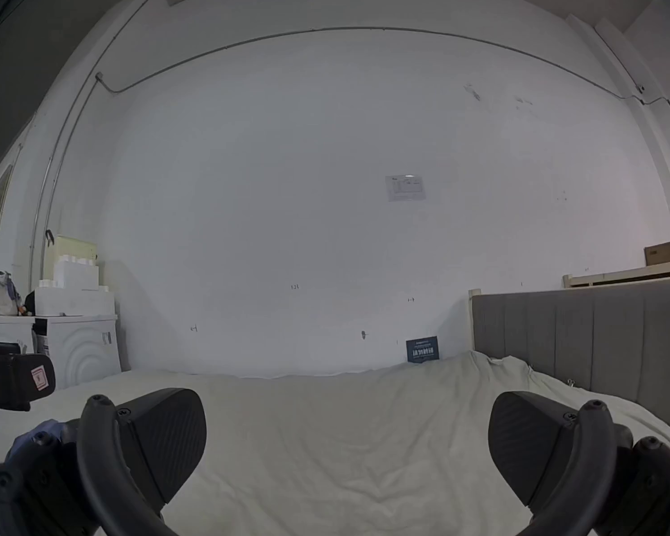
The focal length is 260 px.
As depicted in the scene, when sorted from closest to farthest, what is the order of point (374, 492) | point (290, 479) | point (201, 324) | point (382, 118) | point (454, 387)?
point (374, 492), point (290, 479), point (454, 387), point (201, 324), point (382, 118)

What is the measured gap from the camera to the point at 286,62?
1.552 metres

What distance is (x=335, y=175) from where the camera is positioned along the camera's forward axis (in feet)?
4.634

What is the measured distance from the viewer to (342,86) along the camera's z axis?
150.0 cm

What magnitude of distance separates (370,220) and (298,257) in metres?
0.439

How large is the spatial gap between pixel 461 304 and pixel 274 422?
111.3 centimetres

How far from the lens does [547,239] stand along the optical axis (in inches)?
51.79

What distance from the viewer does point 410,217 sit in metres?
1.365

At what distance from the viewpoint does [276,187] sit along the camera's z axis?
1.416 meters

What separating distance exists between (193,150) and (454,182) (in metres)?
1.738

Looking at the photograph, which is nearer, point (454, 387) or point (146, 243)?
point (454, 387)

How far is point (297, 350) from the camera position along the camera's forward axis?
4.218 feet

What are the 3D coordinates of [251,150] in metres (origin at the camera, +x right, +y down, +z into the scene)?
(-0.536, -0.740, 1.457)

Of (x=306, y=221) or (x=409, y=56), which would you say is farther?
(x=409, y=56)

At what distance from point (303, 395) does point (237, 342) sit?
580mm

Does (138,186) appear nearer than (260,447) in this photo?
No

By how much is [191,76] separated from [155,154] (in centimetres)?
81.0

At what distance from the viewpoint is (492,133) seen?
4.680 ft

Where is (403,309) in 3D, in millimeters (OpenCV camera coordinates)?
(359, 217, 1301)

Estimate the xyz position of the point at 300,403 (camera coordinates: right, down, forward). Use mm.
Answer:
(-126, 479, 821)

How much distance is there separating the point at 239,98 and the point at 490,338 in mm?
2156

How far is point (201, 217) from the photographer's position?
1415 mm

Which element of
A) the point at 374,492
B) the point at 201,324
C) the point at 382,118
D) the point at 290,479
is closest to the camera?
the point at 374,492
